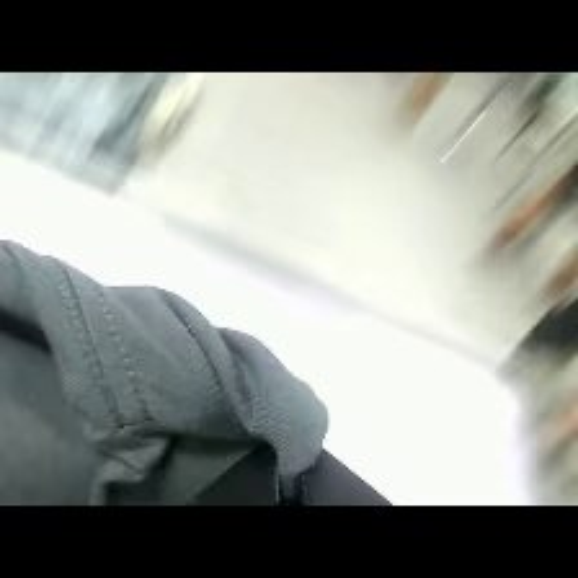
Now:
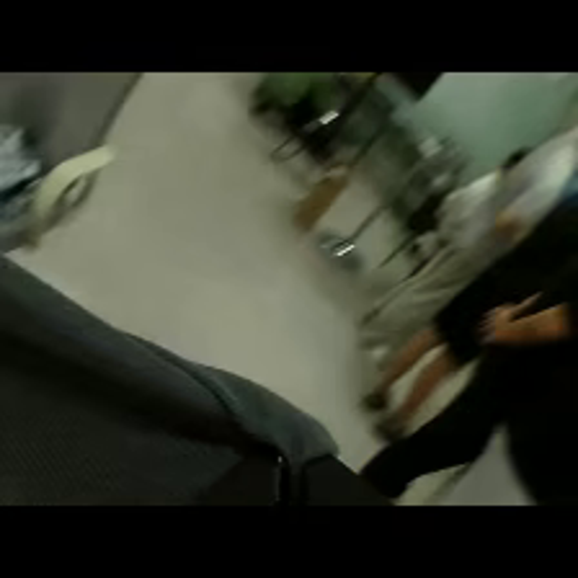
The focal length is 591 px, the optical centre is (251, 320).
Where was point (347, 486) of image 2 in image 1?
on the gripper
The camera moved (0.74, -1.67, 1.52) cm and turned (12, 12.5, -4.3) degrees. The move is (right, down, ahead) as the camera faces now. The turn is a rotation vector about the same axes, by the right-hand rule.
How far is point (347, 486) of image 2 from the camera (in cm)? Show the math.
Same point in image 1: it moves with the camera, so can't triangulate
Depth ≈ 14.6 cm
